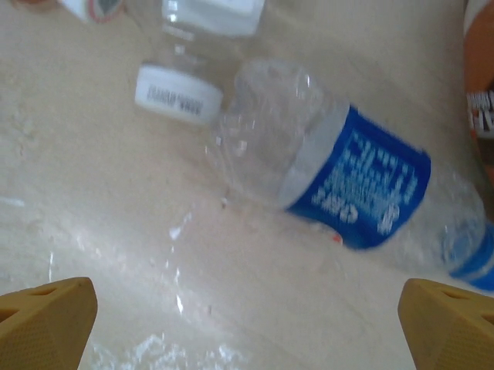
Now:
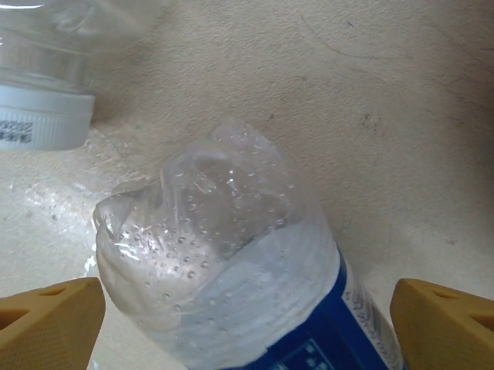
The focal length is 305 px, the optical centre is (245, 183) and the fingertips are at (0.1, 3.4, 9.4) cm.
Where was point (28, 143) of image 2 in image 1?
[199, 116]
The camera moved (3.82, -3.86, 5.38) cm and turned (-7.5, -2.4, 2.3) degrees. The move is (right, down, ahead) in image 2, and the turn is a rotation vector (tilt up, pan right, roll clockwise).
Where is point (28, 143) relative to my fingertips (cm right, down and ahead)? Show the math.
Same point in image 1: (199, 116)
Lens distortion: small
Corrected for the turn = (199, 116) rotated by (7.5, 2.4, -2.3) degrees = (207, 75)
Disparity in x = 207 - 28 = 179 px
Pixels from centre = 207 - 245 = -38 px
Depth = (focal length × move right - pixels from centre × move ahead) / disparity = (305 × 3.82 - (-38) × 5.38) / 179 = (1165.1 - (-204.44)) / 179 = 1369.54 / 179 = 7.7 cm
Right of the camera = (x - centre x) × depth / focal length = (28 - 245) × 7.7 / 305 = -5.5 cm
Down from the camera = (y - centre y) × depth / focal length = (143 - 183) × 7.7 / 305 = -1.0 cm
Offset = (right, down, depth) - fingertips = (-5.5, -1.0, 7.7) - (0.1, 3.4, 9.4) = (-5.6, -4.4, -1.7) cm
Would closing now pinch that exact spot? no
